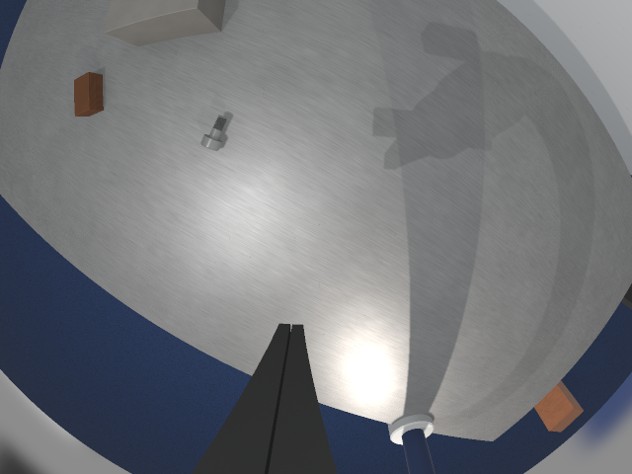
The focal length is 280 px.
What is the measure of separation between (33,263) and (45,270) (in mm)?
169

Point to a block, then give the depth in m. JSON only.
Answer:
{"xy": [88, 95], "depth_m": 0.243}

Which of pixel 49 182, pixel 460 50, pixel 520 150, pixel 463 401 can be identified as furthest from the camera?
pixel 463 401

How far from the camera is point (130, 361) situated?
1391 mm

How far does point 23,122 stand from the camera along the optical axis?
0.275 meters

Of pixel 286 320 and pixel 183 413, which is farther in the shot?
pixel 183 413

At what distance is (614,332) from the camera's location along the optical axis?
1.290 m

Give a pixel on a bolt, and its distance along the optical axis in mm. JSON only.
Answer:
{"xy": [214, 134], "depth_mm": 277}

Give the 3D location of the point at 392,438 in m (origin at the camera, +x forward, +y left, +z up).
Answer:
(0.438, -0.150, -0.395)

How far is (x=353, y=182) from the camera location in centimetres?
30.7

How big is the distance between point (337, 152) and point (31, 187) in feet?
1.758

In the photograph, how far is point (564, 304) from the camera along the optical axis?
1.174 feet

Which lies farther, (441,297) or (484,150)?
(441,297)

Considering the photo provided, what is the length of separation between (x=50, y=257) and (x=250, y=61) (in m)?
1.831

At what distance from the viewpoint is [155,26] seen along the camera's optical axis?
205 mm

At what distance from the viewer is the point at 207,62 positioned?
0.265m

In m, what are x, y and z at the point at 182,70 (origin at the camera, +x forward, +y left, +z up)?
(0.267, 0.159, 0.197)

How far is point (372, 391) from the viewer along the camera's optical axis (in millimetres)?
414

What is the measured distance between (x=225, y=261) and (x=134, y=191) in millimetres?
157
